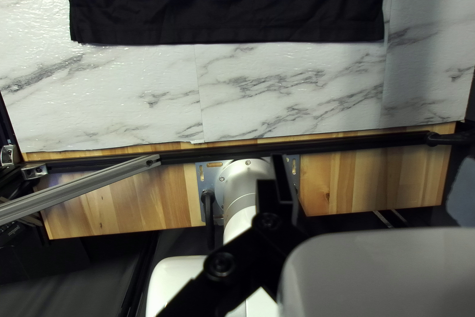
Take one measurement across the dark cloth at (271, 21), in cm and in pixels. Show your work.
Real span ~ 47.1 cm
Endpoints: (70, 21), (383, 21)
Apparent span = 383 - 70 = 313 px
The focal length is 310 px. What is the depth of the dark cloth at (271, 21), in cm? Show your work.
Distance from the camera = focal length * real span / apparent span = 310 * 47.1 / 313 = 46.6 cm
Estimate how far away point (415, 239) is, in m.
0.077
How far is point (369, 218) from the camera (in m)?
0.641
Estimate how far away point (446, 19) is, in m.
0.488
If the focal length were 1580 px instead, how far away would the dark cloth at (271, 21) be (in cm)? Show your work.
Distance from the camera = focal length * real span / apparent span = 1580 * 47.1 / 313 = 237.8 cm
